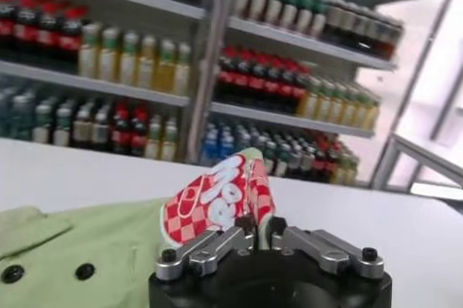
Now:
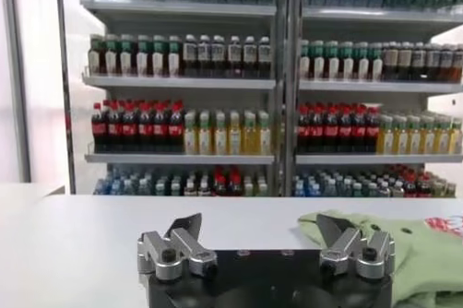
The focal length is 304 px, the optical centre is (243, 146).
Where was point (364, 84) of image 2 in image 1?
[301, 39]
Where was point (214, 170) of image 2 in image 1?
[118, 101]
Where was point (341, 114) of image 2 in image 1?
[270, 67]
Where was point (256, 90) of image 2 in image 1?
[182, 17]
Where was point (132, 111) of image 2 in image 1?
[9, 3]
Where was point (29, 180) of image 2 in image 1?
out of view
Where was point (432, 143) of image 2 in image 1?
[350, 115]
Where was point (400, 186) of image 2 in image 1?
[312, 152]
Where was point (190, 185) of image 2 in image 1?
[84, 114]
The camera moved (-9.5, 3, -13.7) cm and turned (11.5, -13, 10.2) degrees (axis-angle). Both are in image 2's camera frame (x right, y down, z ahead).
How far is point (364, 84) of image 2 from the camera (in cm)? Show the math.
In image 1: (301, 39)
Lens distortion: small
With the camera's turn undone = (301, 39) rotated by (-11.5, 13, -10.2) degrees = (356, 85)
Shift in x = 356 - 364 = -8 px, too small to triangulate
Depth ≈ 145.6 cm
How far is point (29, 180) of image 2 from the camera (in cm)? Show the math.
In image 1: out of view, so can't triangulate
Depth ≈ 203.0 cm
